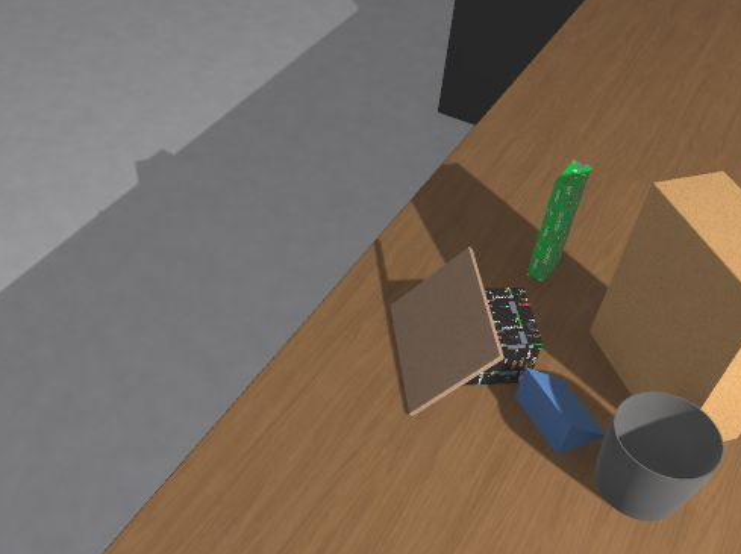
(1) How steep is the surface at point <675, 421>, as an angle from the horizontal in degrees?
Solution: 87°
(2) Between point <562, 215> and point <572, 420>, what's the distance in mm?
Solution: 280 mm
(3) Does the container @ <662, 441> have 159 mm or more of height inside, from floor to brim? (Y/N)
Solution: N
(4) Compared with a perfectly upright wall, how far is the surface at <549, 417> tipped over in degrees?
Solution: 0°
